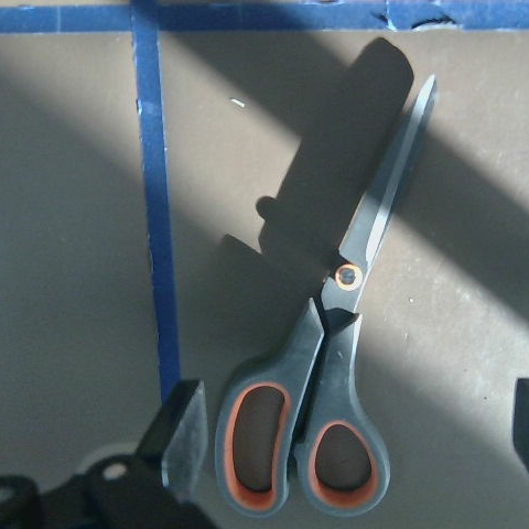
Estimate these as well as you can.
Euclidean distance to the scissors near (309,377) from fingertips = 5.1cm.
